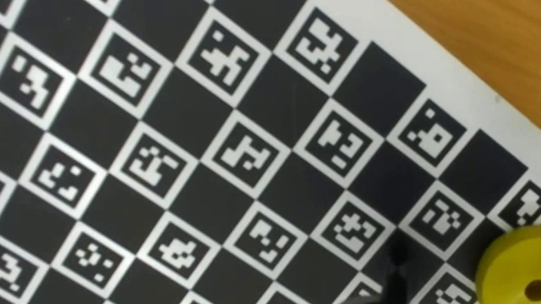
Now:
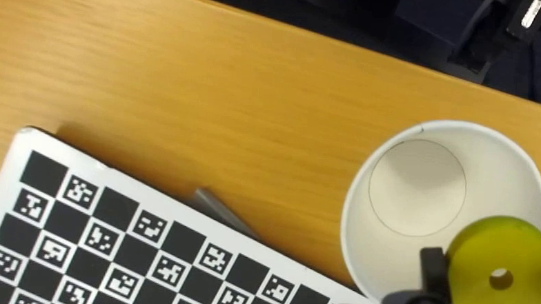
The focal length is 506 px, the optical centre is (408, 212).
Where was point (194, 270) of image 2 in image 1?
[274, 65]
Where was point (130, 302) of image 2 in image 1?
[139, 114]
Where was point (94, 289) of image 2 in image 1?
[70, 75]
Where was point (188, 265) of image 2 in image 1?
[265, 51]
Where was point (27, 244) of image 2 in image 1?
out of view
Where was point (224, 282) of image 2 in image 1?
[330, 102]
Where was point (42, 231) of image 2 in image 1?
out of view
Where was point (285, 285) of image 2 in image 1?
[449, 125]
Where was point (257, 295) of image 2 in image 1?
[390, 139]
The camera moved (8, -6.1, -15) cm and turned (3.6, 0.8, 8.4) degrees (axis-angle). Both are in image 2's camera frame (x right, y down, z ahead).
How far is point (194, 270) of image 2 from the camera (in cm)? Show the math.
In image 1: (274, 65)
Lens distortion: small
Without the rotation = (274, 65) rotated by (-3.6, -0.8, -8.4) degrees = (251, 120)
Parallax in y = 120 - 270 = -150 px
Pixels from centre = 120 - 212 = -92 px
Depth = (focal length * move down - pixels from centre * move ahead) / parallax = (506 * (-6.1) - (-92) * (-15)) / (-150) = (-3086.6 - 1380) / (-150) = -4466.6 / (-150) = 29.8 cm
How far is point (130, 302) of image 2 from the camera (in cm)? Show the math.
In image 1: (139, 114)
Lens distortion: small
Without the rotation = (139, 114) rotated by (-3.6, -0.8, -8.4) degrees = (123, 187)
Parallax in y = 187 - 302 = -115 px
Pixels from centre = 187 - 212 = -25 px
Depth = (focal length * move down - pixels from centre * move ahead) / parallax = (506 * (-6.1) - (-25) * (-15)) / (-115) = (-3086.6 - 375) / (-115) = -3461.6 / (-115) = 30.1 cm
